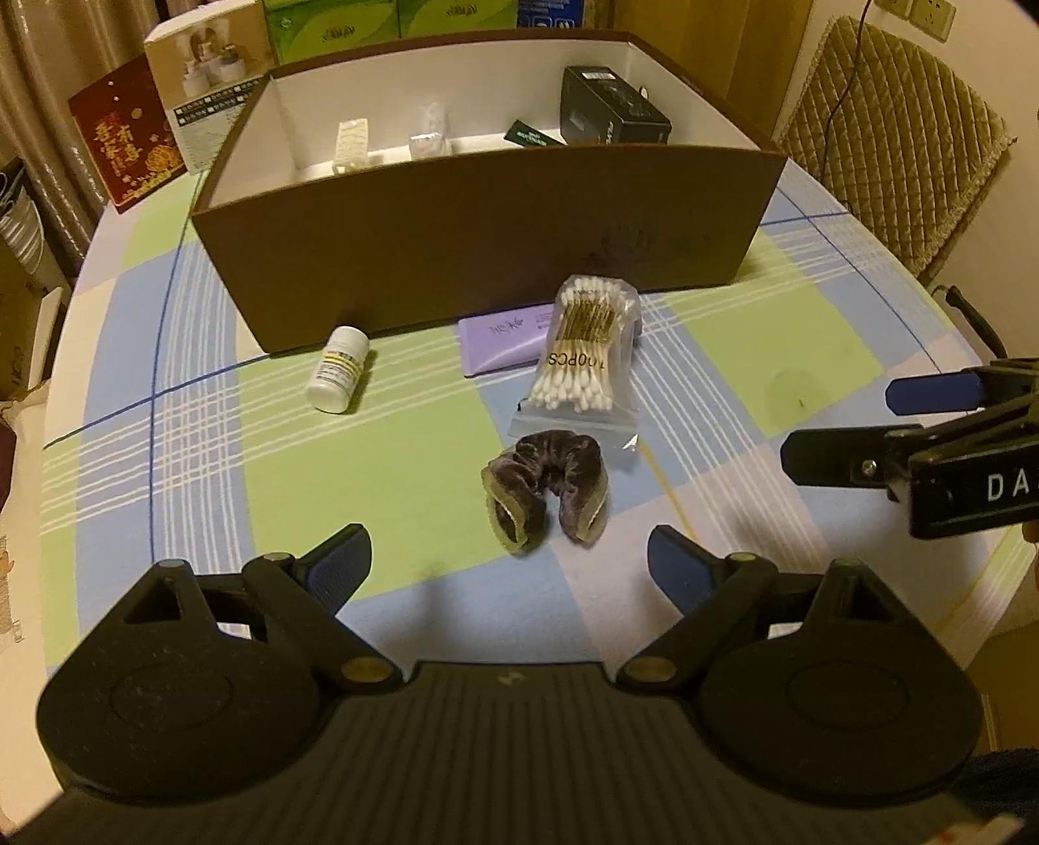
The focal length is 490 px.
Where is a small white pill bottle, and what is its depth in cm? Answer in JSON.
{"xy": [336, 377], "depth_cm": 25.6}
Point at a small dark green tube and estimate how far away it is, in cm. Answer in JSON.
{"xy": [533, 134], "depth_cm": 40.6}
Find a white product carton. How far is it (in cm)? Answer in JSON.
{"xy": [206, 103], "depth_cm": 35.7}
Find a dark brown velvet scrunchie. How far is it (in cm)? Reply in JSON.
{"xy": [545, 482], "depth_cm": 21.9}
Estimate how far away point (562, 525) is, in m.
0.22
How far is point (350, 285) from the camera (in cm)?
25.8
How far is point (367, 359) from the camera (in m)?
0.29
